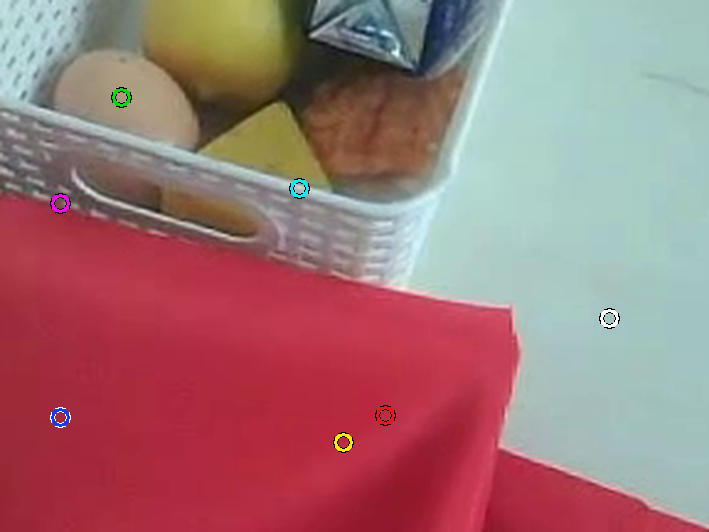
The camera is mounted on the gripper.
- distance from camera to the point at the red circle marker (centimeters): 33
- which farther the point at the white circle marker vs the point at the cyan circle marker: point at the white circle marker
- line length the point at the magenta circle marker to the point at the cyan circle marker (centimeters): 9
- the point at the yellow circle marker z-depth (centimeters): 32
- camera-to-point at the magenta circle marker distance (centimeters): 35
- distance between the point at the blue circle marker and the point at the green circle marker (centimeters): 10
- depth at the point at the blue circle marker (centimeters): 32
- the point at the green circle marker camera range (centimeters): 37
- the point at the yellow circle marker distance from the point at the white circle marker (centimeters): 11
